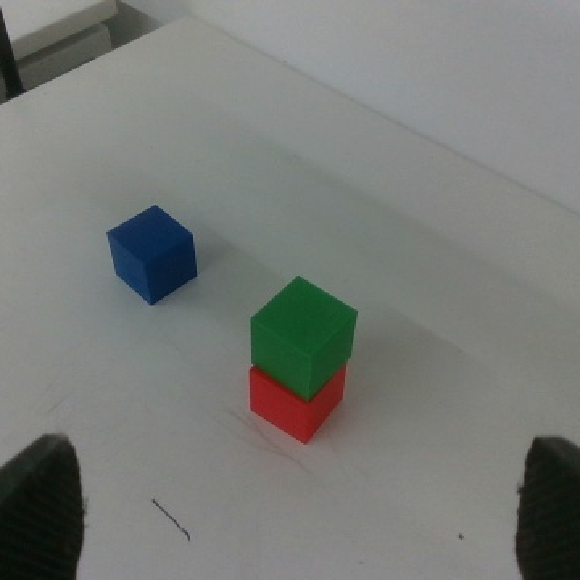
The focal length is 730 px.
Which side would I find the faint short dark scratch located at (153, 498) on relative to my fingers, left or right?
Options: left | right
left
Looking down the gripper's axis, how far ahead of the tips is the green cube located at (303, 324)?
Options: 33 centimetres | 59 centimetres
33 centimetres
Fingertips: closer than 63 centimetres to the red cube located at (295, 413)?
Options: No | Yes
Yes
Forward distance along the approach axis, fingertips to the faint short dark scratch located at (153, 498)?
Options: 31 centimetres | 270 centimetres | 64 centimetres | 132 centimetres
31 centimetres
